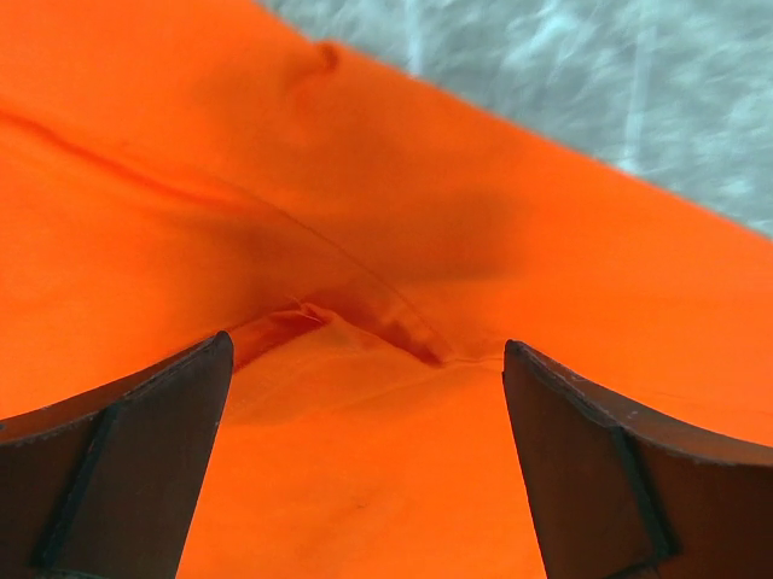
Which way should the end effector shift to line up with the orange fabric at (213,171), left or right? Left
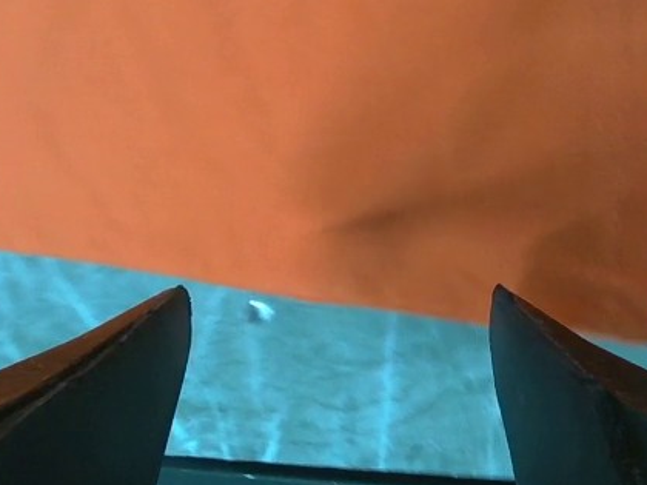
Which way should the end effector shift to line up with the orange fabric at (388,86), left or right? Right
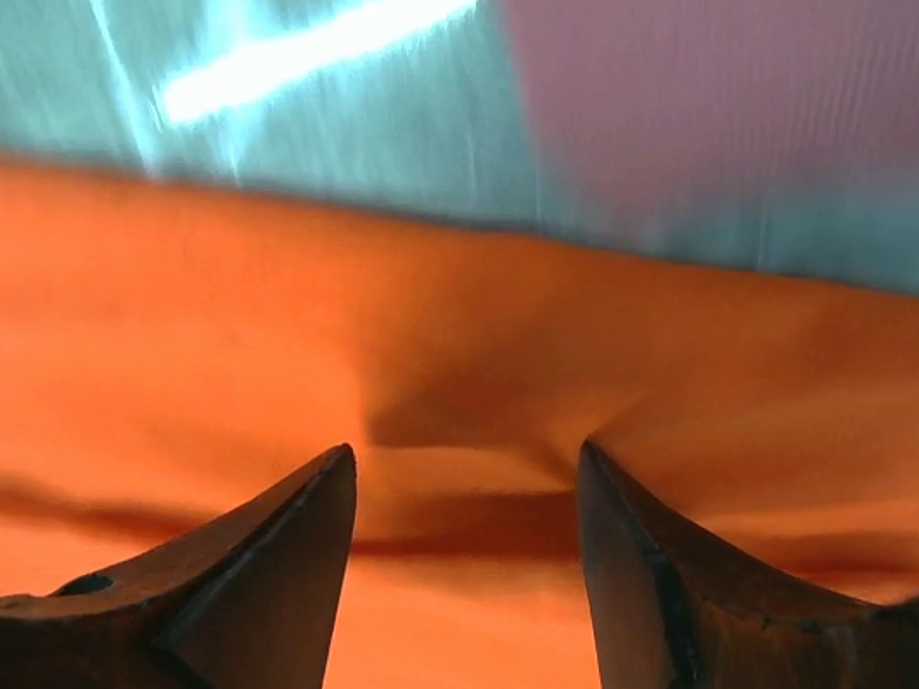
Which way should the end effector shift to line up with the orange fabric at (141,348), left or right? Left
